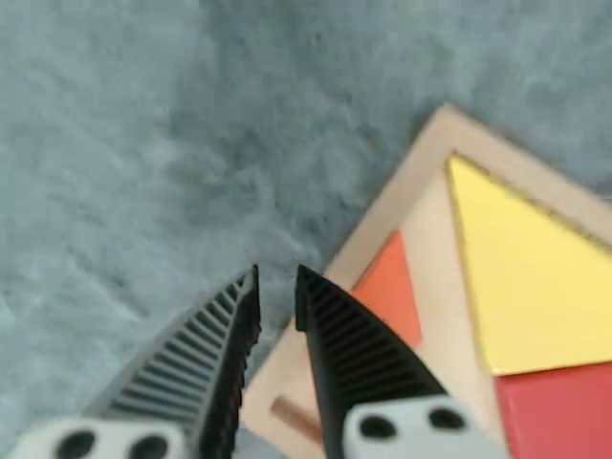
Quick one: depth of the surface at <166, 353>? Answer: It's about 0.091 m away.
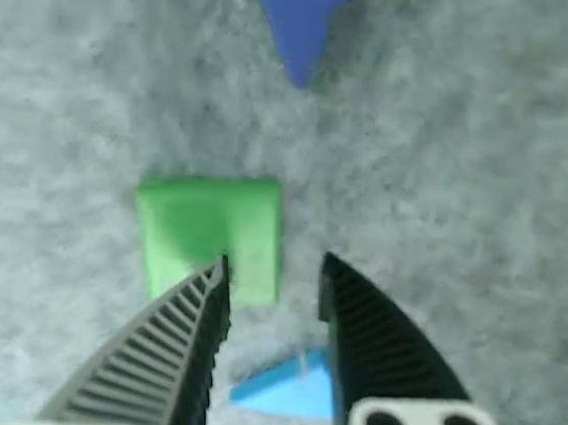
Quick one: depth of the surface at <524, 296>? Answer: It's about 0.147 m away.
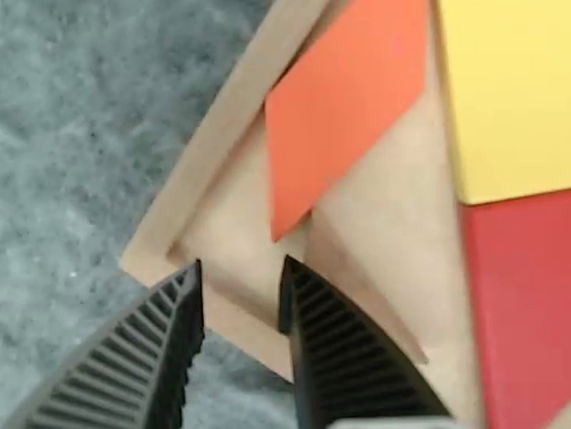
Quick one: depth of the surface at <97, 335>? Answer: It's about 0.094 m away.
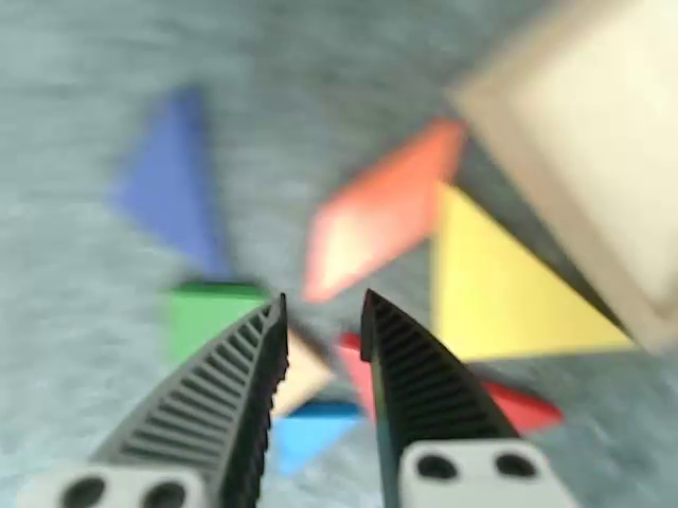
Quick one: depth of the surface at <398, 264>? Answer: It's about 0.166 m away.
